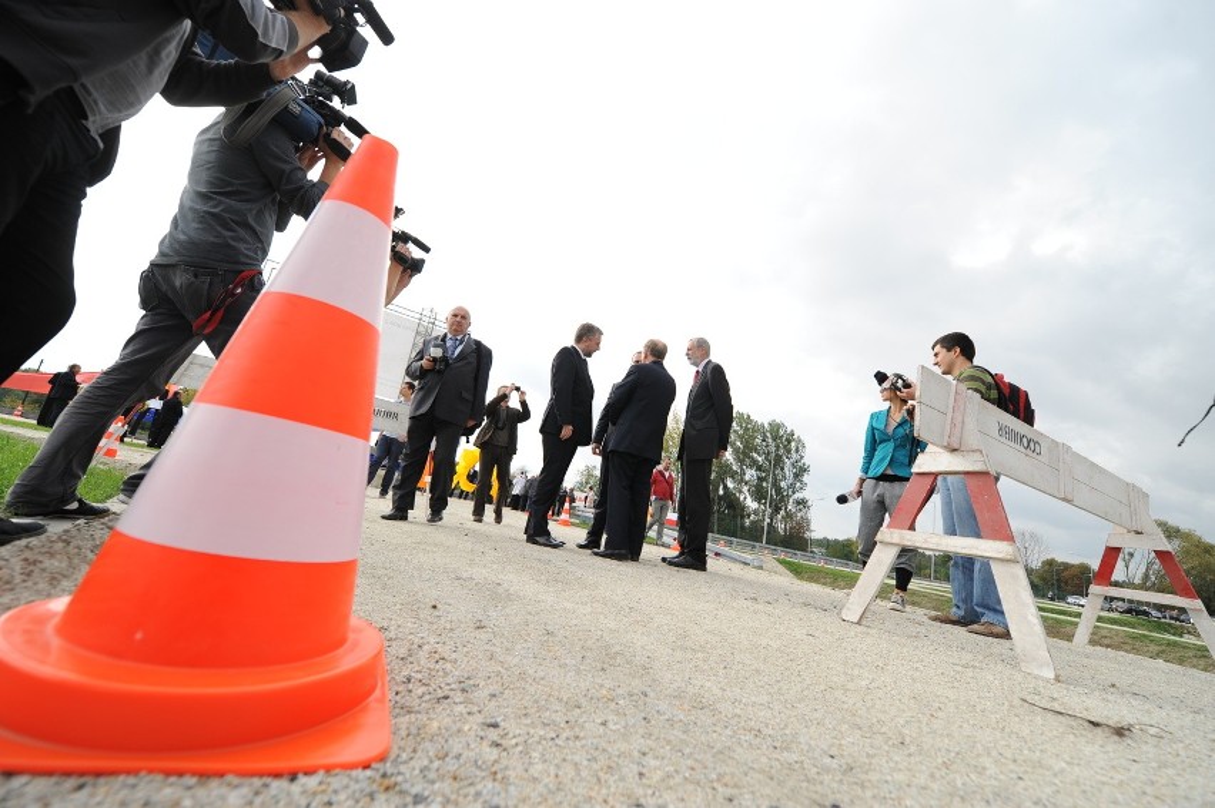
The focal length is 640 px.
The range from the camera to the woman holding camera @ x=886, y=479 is 4.1 m.
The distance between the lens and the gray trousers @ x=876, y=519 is 4.2 m.
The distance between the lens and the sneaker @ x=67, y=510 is 2.0 m.
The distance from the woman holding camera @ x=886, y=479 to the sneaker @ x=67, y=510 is 4.1 m.
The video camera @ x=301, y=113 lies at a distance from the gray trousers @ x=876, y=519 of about 3.9 m.
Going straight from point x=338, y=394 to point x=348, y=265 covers 0.3 m.
